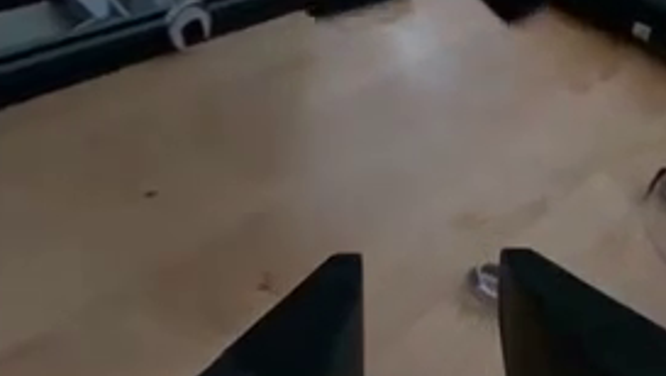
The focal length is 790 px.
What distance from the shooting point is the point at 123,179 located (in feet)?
1.185

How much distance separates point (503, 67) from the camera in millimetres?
509

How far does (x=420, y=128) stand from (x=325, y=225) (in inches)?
4.14

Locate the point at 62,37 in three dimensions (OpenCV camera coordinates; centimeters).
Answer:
(-13.8, -7.7, 40.4)

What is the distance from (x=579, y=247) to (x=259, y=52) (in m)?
0.215

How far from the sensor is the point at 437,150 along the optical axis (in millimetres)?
423

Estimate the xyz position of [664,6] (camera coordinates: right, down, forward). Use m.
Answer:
(0.238, -0.130, 0.550)

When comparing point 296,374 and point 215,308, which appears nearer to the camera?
point 296,374

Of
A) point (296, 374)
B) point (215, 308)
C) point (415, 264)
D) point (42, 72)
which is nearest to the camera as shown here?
point (296, 374)

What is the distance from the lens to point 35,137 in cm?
37.1

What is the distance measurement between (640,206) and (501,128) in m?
0.088

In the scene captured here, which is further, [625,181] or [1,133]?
[625,181]

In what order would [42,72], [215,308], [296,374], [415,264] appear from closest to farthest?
[296,374] → [215,308] → [415,264] → [42,72]

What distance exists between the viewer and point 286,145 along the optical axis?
1.322 feet

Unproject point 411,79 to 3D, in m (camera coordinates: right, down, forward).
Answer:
(0.047, -0.066, 0.476)

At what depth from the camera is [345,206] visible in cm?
37.4

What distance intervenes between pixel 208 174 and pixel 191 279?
2.64 inches

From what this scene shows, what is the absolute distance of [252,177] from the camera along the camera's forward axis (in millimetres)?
379

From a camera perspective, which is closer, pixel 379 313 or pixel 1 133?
pixel 379 313

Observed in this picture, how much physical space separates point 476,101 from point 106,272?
9.75 inches

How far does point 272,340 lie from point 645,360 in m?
0.035

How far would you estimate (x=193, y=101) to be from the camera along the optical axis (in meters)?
0.417

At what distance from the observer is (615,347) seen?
0.075 meters
